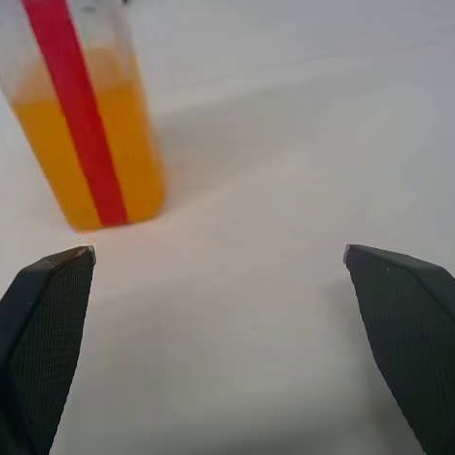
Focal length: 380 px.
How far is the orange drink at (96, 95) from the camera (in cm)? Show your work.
Actual span ~ 4.3 cm
Endpoints: (15, 114), (141, 85)
Span in the image = sqrt((141 - 15)**2 + (114 - 85)**2) = 129 px
Distance from the camera = focal length * actual span / span in the image = 380 * 4.3 / 129 = 12.7 cm
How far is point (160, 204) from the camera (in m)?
0.160
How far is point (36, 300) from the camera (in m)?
0.068
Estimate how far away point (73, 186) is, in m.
0.142
